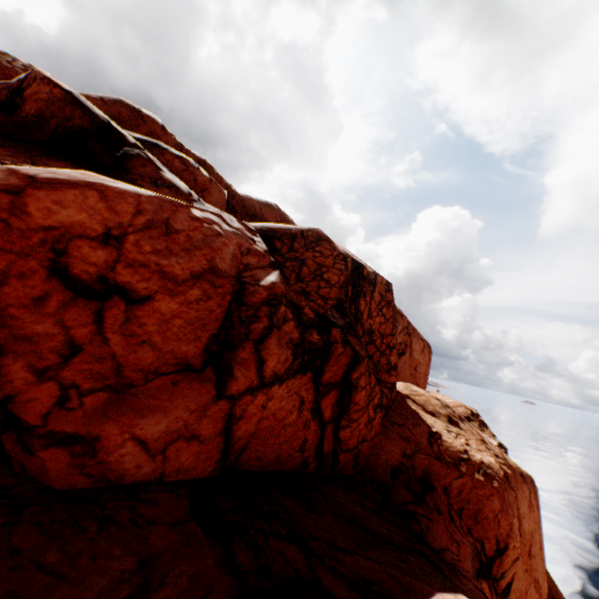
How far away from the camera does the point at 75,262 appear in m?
5.78

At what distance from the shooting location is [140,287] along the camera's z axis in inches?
255

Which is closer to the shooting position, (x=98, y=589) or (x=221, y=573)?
(x=98, y=589)

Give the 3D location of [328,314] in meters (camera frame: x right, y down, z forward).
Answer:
(0.91, 0.46, 9.56)

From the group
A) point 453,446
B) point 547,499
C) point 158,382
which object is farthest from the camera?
point 547,499

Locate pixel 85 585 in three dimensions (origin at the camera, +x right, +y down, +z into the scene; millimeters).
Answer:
(-2697, 3612, 3948)

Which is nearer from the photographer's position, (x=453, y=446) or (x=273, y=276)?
(x=273, y=276)

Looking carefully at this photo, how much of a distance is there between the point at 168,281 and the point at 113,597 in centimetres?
508

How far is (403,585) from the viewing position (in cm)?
464

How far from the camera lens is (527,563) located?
16291 millimetres

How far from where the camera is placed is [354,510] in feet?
25.7

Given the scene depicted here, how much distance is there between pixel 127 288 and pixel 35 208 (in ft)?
6.30

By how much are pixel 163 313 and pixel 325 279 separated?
5.37 meters

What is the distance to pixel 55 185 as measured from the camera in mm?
5572

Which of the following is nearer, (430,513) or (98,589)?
(98,589)

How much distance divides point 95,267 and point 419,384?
104ft

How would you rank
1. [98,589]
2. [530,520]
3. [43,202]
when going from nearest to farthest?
[98,589], [43,202], [530,520]

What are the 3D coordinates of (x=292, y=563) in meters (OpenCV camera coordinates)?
(-0.10, 4.14, 4.86)

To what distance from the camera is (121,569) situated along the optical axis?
4.26 metres

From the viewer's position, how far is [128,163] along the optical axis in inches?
548

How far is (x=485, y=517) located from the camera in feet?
37.2

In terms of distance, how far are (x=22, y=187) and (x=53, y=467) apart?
4.66 meters

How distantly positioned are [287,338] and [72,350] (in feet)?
15.1
